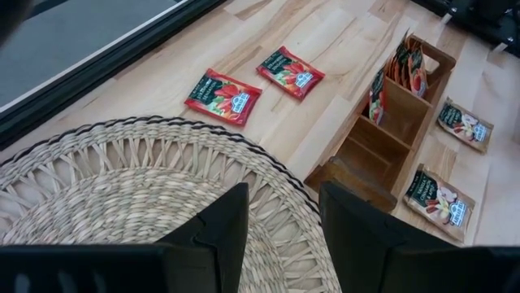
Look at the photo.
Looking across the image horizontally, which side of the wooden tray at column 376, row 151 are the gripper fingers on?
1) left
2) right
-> 1
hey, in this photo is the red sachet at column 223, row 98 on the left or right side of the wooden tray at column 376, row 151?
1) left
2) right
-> 1
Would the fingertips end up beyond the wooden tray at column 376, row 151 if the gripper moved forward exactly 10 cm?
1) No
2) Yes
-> 1
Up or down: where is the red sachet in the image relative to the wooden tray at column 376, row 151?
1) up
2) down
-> 1
